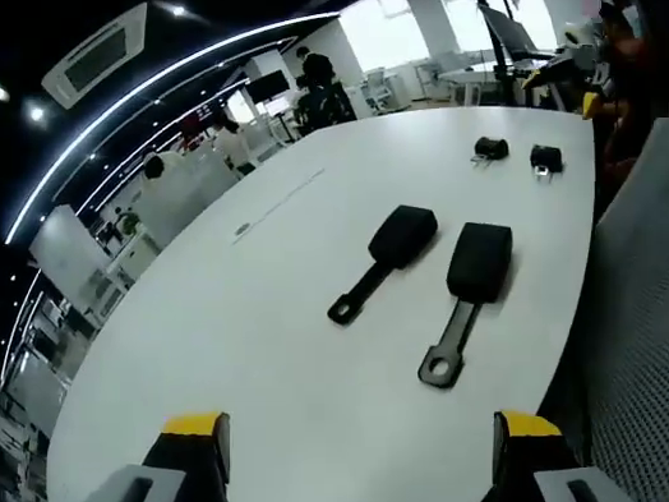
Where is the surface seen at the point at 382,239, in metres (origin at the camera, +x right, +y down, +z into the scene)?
(0.055, -0.014, 0.311)

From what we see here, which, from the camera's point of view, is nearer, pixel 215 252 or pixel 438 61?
pixel 215 252

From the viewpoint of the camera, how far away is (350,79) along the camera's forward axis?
183.69 inches

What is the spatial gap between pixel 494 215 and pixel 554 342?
0.622 feet

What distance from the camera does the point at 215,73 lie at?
16.253 feet

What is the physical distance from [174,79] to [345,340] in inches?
255.96

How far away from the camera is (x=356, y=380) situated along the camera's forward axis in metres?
0.219

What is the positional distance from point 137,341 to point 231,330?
414 millimetres

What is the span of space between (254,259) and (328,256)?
0.185 m

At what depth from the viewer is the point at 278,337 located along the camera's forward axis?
1.012 ft

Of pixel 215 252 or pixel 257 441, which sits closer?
pixel 257 441

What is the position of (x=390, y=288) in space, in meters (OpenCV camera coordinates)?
(0.060, 0.040, 0.288)

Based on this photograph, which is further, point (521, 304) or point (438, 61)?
point (438, 61)

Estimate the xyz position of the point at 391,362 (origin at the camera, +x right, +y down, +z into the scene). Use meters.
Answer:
(0.049, 0.096, 0.217)

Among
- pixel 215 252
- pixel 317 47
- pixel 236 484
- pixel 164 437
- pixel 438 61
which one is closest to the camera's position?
pixel 164 437

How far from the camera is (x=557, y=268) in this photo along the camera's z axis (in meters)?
0.196

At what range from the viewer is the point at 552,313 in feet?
0.554

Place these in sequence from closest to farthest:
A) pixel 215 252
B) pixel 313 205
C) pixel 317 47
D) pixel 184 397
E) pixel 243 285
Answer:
pixel 184 397 → pixel 243 285 → pixel 313 205 → pixel 215 252 → pixel 317 47

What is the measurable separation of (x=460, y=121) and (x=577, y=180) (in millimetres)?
458

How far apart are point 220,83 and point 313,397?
704.4 cm

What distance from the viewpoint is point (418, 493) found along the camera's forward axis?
119mm

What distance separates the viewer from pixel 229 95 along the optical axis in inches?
210.97

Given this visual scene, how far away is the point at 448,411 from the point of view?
159mm
